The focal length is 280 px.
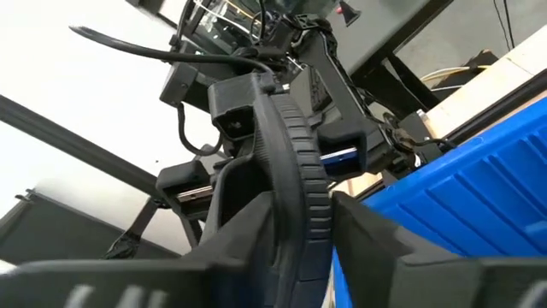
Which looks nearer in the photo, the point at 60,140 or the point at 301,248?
the point at 301,248

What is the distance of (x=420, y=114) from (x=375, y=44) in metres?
0.22

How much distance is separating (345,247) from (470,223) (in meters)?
0.29

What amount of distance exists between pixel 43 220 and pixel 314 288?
7.526 feet

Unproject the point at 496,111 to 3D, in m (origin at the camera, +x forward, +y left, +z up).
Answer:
(0.472, -0.373, 0.074)

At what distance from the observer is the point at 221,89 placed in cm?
21.6

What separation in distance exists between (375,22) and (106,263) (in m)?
0.85

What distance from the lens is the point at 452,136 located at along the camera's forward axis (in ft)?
1.67

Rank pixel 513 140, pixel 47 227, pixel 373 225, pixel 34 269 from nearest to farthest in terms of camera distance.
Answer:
pixel 34 269 → pixel 373 225 → pixel 513 140 → pixel 47 227

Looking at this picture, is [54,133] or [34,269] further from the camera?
[54,133]

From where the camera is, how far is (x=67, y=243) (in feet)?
5.94

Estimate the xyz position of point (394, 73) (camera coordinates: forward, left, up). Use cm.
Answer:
(73.8, -31.0, 21.8)

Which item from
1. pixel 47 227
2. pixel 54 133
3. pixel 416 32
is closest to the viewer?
pixel 54 133

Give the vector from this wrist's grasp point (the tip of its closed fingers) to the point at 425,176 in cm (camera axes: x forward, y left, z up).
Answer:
(16.8, -13.6, -0.3)

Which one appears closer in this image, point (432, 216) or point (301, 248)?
point (301, 248)

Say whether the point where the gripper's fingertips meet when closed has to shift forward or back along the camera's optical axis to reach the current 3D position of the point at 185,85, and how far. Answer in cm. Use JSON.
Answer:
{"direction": "forward", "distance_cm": 16.5}

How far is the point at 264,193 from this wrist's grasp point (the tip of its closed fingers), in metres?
0.02

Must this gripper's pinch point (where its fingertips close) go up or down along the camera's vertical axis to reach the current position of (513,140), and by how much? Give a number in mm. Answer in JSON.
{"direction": "up", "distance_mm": 31}

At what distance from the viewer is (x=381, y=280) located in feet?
0.21

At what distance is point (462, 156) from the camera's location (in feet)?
0.84

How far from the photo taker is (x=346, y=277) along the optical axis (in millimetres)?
88

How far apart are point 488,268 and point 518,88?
1.899 ft

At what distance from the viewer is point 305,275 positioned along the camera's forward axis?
11.3cm

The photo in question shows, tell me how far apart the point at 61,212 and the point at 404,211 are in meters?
2.23

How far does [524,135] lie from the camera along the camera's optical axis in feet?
0.76

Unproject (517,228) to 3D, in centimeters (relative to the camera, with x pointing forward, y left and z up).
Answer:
(30.1, -26.1, -7.9)

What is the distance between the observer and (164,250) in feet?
6.94
